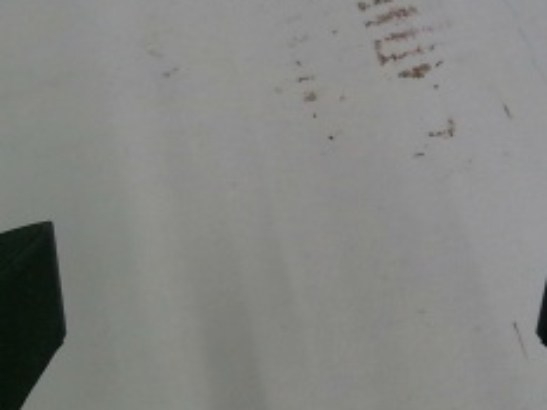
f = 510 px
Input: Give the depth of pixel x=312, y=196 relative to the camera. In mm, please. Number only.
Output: 230
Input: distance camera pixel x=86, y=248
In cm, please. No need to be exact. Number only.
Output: 22
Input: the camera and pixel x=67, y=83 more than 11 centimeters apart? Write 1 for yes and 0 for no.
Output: 1
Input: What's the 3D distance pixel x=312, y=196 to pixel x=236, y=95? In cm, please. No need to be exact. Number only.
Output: 6
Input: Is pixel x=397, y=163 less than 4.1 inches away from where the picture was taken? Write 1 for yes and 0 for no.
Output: 0
